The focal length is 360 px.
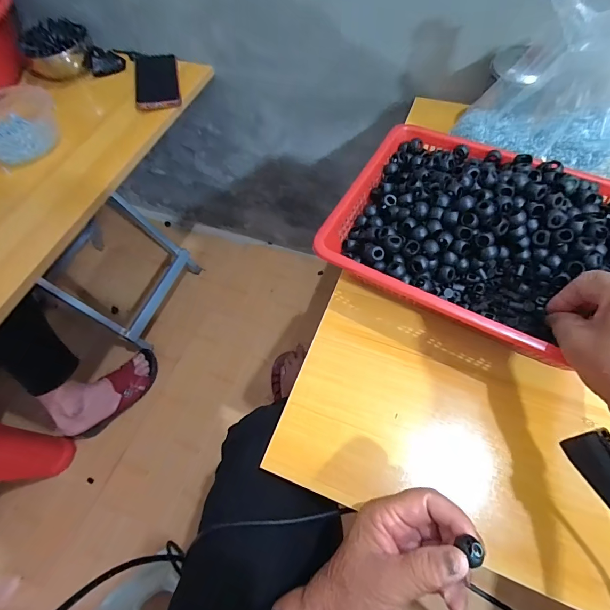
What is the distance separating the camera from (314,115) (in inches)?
26.93

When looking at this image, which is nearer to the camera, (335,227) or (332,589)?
(332,589)

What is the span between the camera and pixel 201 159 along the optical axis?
35.62 inches

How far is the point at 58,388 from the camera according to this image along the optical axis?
715 mm

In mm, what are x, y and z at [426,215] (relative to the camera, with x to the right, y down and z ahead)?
(119, -88, 352)

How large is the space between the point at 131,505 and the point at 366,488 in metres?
0.669

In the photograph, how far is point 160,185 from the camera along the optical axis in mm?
1061

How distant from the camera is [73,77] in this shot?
2.269 feet

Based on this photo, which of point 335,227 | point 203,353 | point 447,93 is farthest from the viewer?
point 203,353

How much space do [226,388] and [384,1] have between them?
788 millimetres

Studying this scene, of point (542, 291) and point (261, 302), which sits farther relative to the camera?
point (261, 302)

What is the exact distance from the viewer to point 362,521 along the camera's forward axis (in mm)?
265

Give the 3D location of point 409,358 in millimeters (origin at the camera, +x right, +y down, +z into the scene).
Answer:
(108, 55, 369)

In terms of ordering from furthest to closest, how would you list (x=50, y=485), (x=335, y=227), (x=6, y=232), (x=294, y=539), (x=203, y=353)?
(x=203, y=353)
(x=50, y=485)
(x=6, y=232)
(x=335, y=227)
(x=294, y=539)

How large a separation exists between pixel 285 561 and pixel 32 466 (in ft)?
2.217

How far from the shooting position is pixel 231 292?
3.407 feet

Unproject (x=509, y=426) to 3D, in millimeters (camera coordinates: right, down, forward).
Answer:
(189, 112, 332)

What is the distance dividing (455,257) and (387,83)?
1.322 ft

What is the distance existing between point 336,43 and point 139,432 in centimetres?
86.2

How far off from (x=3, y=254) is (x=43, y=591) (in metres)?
0.663

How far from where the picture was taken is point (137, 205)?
1108 millimetres

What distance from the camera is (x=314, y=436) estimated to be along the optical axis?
33.4cm

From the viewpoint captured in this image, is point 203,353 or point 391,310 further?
point 203,353
